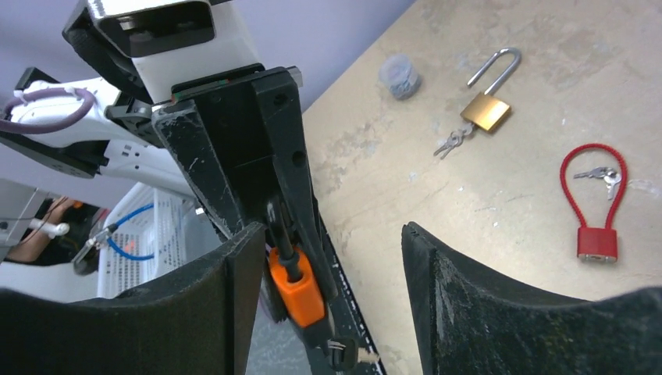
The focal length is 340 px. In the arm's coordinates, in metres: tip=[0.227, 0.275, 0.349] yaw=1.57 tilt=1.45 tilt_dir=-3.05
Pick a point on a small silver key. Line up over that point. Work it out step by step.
Small silver key: pixel (612, 179)
Spot straight below the gripper: (518, 322)
Offset right in the picture ~ 0.133 m
Offset up in the picture ~ 0.136 m
Picture right, in the arm's axes = (cos(yaw), sin(yaw)) = (cos(1.57), sin(1.57)) = (0.001, 1.000)
Picture up, in the arm's axes = (-sin(yaw), cos(yaw)) = (-1.000, 0.001)
Move = offset right * picture right + offset up * picture up = 0.133 * (0.001, 1.000) + 0.136 * (-1.000, 0.001) = (-0.136, 0.133) m
Goal = tip + move = (0.227, 0.275) + (-0.136, 0.133) = (0.091, 0.408) m
Length of the move = sqrt((-0.136)**2 + 0.133**2) = 0.190 m
Lined up before moving (within 0.02 m)? 0.190 >= 0.02, so no
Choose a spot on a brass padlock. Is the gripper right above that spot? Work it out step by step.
Brass padlock: pixel (485, 111)
Spot straight below the gripper: (518, 322)
Offset right in the picture ~ 0.032 m (measured parallel to the ground, though from here the point appears left of the landing spot)
Offset up in the picture ~ 0.280 m
Picture right, in the arm's axes = (cos(yaw), sin(yaw)) = (cos(1.57), sin(1.57)) = (0.001, 1.000)
Picture up, in the arm's axes = (-sin(yaw), cos(yaw)) = (-1.000, 0.001)
Move = offset right * picture right + offset up * picture up = 0.032 * (0.001, 1.000) + 0.280 * (-1.000, 0.001) = (-0.280, 0.032) m
Goal = tip + move = (0.227, 0.275) + (-0.280, 0.032) = (-0.053, 0.307) m
Length of the move = sqrt((-0.280)**2 + 0.032**2) = 0.282 m
Lined up (within 0.02 m)? 0.282 >= 0.02, so no
